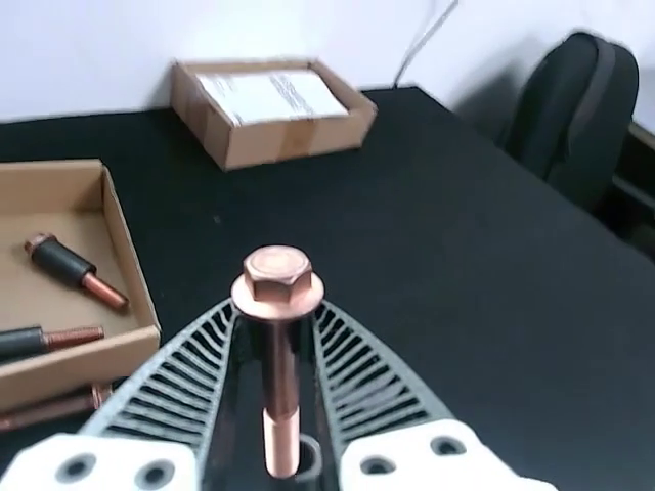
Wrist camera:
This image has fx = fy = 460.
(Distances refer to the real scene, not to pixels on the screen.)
distance from pixel 400,299 to pixel 396,427 is roughly twenty-nine centimetres
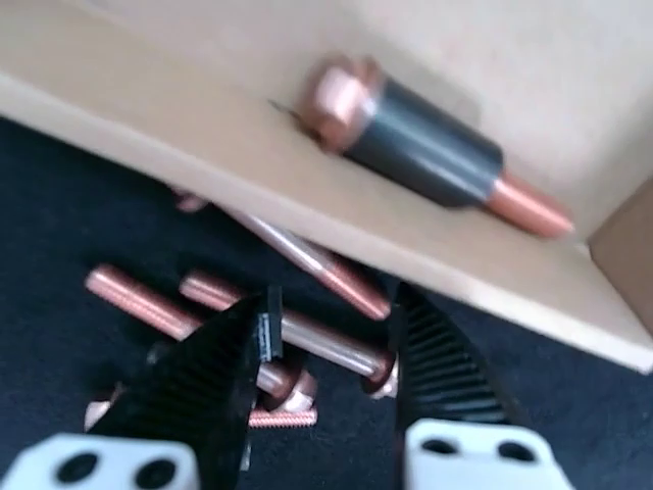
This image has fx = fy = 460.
distance from pixel 365,80 to pixel 458,361 is roughly six centimetres
